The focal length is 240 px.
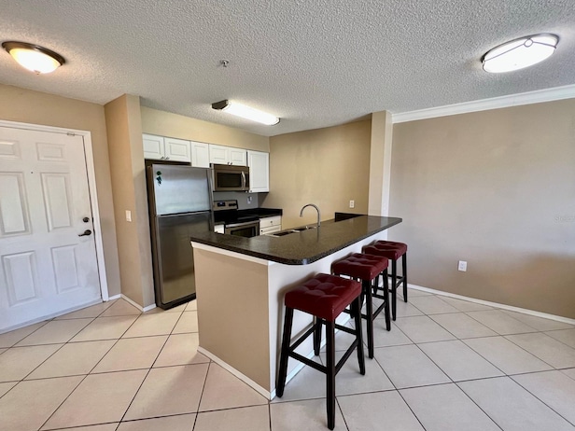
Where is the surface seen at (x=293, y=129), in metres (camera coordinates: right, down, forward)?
(0.10, -1.37, 3.84)

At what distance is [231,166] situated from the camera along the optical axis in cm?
373

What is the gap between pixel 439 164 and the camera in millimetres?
2840

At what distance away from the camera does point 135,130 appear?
249cm

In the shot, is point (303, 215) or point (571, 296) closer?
point (571, 296)

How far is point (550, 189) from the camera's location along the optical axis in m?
2.33

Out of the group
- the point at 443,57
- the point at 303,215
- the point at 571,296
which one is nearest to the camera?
the point at 443,57

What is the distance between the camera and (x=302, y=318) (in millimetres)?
1825

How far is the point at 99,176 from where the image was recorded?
2762 mm

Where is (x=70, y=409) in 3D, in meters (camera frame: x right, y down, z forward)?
(-1.34, 1.20, 1.50)

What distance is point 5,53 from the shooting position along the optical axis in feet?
5.54

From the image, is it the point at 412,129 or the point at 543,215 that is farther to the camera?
the point at 412,129

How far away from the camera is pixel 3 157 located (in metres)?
2.23

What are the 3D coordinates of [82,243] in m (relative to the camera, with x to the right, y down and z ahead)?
(-2.28, 0.31, 2.72)

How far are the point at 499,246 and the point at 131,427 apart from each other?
3.55 meters

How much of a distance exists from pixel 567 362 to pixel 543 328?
53 centimetres

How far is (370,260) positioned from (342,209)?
176 centimetres

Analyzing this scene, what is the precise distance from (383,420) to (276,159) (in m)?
3.78

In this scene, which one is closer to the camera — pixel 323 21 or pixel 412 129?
pixel 323 21

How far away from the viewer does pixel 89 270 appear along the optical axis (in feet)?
9.11

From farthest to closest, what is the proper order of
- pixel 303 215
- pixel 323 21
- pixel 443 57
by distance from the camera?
pixel 303 215 → pixel 443 57 → pixel 323 21

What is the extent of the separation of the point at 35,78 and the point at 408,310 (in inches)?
163

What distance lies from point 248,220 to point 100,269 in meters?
1.90
